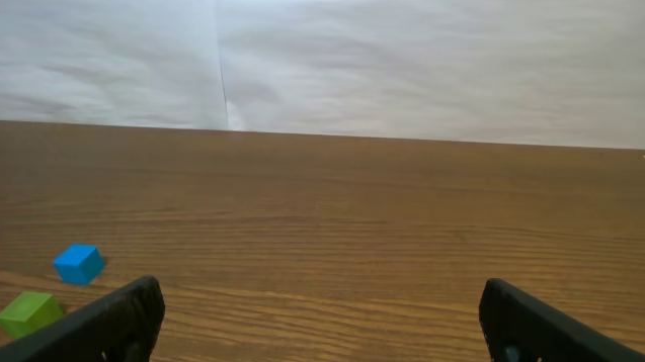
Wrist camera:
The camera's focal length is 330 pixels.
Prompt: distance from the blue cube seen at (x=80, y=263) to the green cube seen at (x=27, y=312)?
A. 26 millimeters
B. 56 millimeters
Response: B.

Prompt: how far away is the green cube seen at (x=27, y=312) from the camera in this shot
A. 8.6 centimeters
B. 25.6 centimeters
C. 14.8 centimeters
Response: B.

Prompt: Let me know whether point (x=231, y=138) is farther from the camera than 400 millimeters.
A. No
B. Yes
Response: B.

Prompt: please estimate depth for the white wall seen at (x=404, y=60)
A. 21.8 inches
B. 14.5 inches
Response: A.

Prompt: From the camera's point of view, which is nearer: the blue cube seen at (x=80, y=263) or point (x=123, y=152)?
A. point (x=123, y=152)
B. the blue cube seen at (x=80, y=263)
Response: B.

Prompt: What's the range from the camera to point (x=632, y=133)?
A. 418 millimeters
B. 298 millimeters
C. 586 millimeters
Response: C.

